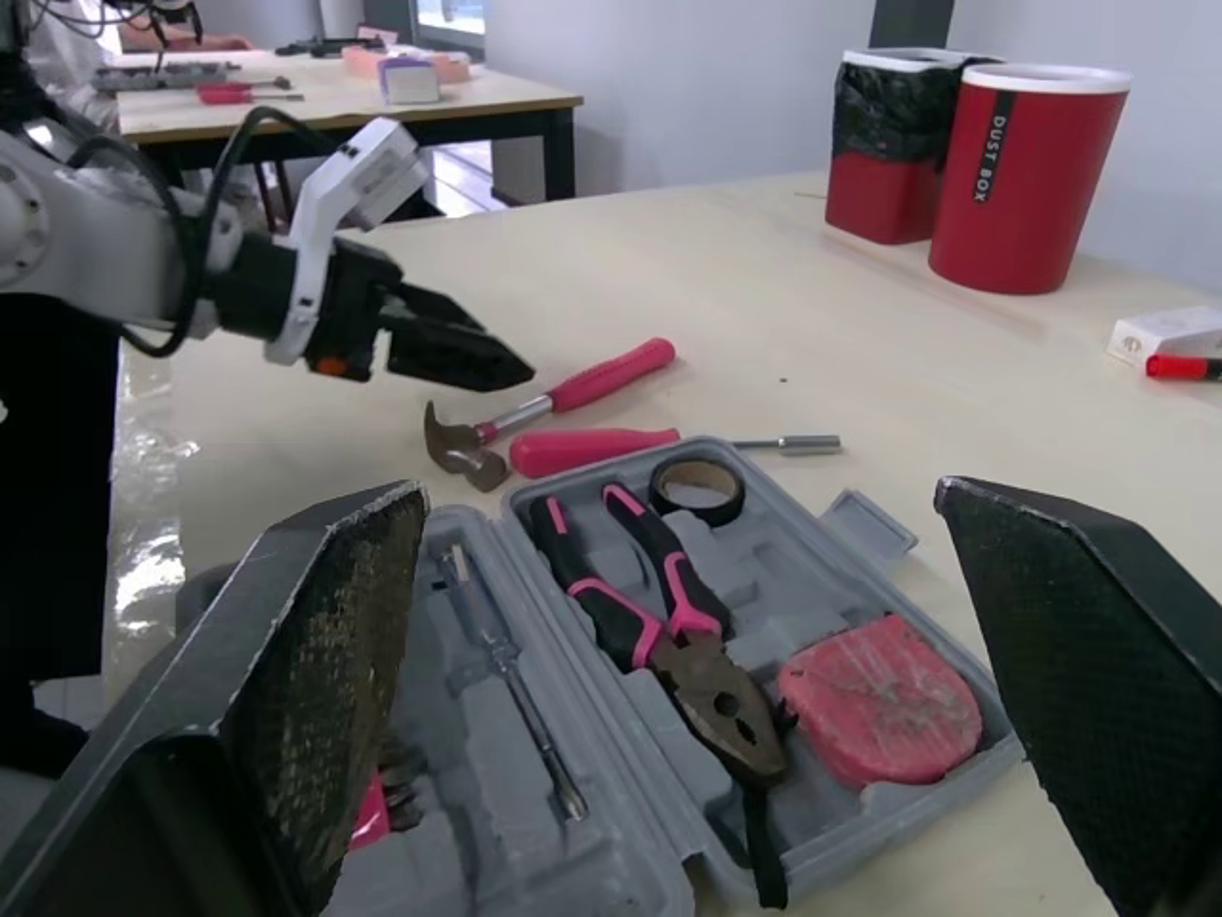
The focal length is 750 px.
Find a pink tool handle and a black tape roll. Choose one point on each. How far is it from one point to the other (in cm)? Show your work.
Pink tool handle: at (545, 453), depth ≈ 36.6 cm
Black tape roll: at (707, 488), depth ≈ 34.5 cm
Gap in the image plane ≈ 7.8 cm
Depth gap = 36.6 - 34.5 = 2.1 cm
Total distance = √(gap in the image plane² + depth gap²) = √(7.8² + 2.1²) = 8.1 cm
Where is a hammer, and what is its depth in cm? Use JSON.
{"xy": [455, 444], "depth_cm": 38.5}
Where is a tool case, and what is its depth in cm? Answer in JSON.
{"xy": [493, 851], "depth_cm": 21.0}
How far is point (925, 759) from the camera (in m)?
0.225
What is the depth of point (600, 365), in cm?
44.6
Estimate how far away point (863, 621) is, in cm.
27.6
